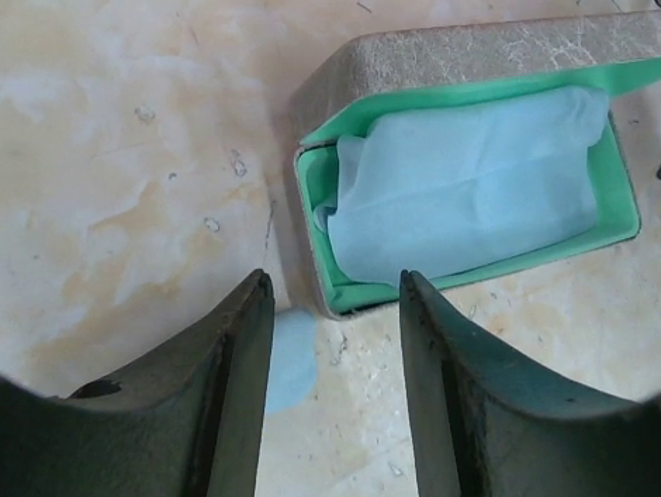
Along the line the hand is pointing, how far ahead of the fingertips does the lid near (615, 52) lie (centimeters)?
6.7 centimeters.
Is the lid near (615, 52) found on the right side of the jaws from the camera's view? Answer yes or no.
Yes.
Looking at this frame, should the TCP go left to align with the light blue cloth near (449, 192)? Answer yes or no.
No.
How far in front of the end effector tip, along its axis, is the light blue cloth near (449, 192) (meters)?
0.074 meters.
